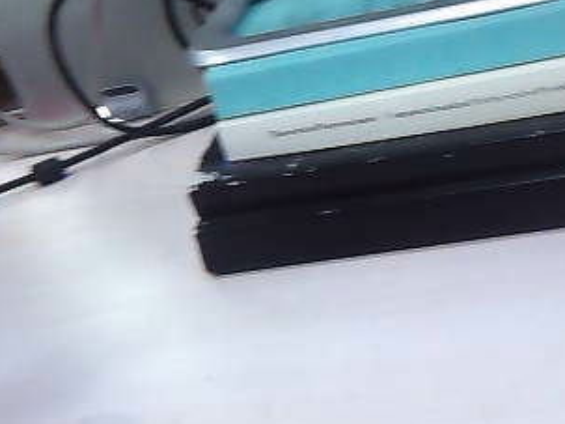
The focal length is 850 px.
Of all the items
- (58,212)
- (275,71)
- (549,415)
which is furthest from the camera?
(58,212)

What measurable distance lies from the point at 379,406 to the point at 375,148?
0.486ft

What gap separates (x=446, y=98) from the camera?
16.76 inches

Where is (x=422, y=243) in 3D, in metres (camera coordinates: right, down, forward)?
(0.072, 0.016, 0.430)

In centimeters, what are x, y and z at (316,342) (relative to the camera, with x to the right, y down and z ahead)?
(1.5, 5.9, 38.5)

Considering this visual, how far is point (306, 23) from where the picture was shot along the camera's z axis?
484 millimetres

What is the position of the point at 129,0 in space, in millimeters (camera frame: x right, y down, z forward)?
(-116, -162, 681)

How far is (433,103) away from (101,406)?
0.215 meters

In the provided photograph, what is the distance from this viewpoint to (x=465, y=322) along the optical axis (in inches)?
14.46

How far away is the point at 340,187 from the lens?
43.6 cm

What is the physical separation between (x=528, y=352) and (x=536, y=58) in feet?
0.510

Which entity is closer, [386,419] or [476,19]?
[386,419]

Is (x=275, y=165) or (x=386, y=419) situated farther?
(x=275, y=165)

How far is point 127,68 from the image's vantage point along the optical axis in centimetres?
71.3

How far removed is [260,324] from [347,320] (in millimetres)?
45

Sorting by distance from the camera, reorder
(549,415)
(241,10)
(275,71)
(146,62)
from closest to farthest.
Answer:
(549,415) → (275,71) → (241,10) → (146,62)

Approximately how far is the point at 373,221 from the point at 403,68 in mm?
80

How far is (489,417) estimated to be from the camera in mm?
313

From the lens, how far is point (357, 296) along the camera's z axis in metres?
0.409

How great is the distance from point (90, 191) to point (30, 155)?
0.402ft

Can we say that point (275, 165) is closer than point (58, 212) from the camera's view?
Yes

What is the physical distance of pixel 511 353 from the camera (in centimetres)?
34.0

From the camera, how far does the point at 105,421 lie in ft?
1.244
